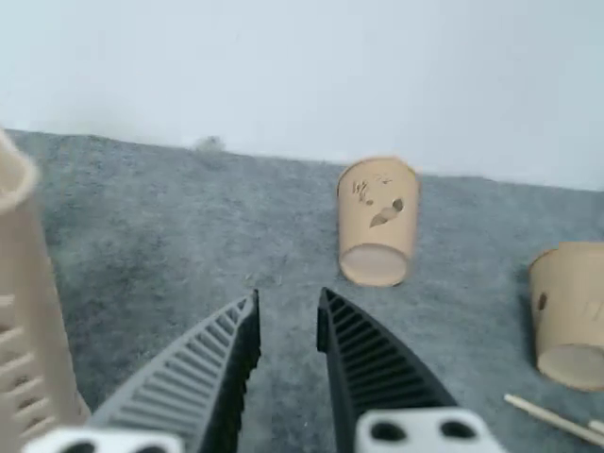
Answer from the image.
Determine whether the point at (479, 331) is positioned at a distance of less than 0.2 m from the camera.
Answer:
no
What's the length of the vector from the point at (506, 427) to the point at (545, 228) (meters)?
Answer:
approximately 0.174 m
Range to the point at (230, 344) (meters)?
Answer:
approximately 0.102 m
What depth does the camera see the point at (252, 23) at (meters)?
Answer:
approximately 0.331 m
Quick one: depth of the point at (190, 62) (meters)?
Answer:
approximately 0.343 m
